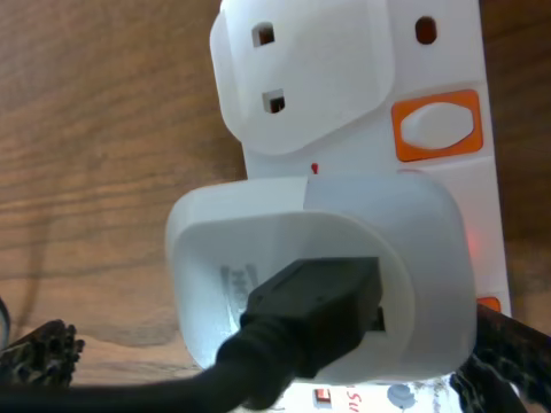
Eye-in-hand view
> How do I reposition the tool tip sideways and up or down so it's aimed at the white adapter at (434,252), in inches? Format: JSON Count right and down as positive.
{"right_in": 1.4, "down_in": -1.4}
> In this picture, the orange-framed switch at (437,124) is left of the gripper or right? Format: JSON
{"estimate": "right"}
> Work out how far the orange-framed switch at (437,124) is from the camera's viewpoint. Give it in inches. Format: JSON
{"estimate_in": 3.7}
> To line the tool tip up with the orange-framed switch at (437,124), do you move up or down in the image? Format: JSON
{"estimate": "up"}
